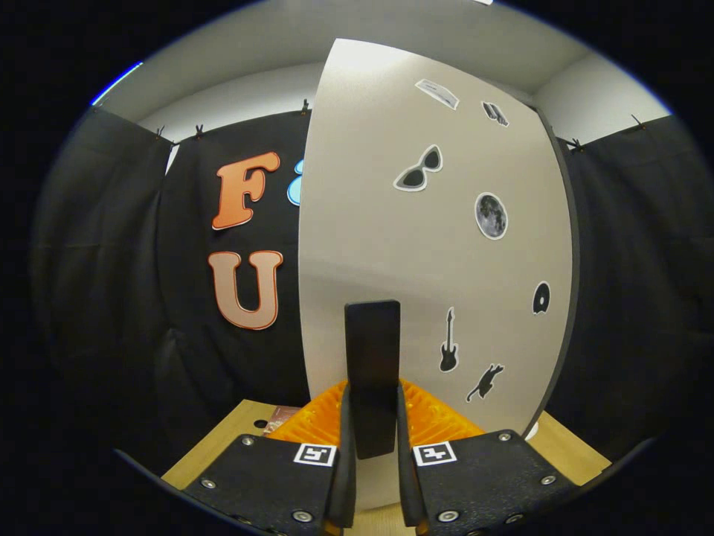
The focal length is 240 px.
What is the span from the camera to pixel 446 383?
0.194 metres

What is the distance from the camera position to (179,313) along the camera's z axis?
2.595ft

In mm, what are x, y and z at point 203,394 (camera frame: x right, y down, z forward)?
(-732, 655, 786)

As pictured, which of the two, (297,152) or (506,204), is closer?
(506,204)

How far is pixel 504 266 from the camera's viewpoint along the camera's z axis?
207 mm

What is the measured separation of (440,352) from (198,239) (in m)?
0.983

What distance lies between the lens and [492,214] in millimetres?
200

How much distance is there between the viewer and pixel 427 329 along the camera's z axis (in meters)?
0.188

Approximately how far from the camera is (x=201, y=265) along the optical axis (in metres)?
0.817

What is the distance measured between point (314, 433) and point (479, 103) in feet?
1.208

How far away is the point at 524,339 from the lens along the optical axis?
224 millimetres

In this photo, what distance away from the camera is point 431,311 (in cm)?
18.9

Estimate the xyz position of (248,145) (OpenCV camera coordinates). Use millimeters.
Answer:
(-480, -597, 827)

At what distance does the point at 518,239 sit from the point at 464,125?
15.1 cm

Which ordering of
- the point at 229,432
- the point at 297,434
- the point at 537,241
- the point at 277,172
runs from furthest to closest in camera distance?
the point at 277,172 > the point at 229,432 > the point at 537,241 > the point at 297,434

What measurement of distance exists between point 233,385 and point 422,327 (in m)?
1.030

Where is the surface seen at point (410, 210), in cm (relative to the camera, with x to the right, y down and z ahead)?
(4.2, -5.3, 18.4)

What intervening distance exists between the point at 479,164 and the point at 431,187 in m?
0.070

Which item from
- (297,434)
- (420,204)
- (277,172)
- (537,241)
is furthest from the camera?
(277,172)

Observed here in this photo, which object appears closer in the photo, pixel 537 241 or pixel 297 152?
pixel 537 241

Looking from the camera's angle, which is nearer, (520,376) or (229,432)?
(520,376)

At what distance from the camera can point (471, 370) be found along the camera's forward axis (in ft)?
0.668

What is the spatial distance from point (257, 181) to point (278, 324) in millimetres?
609
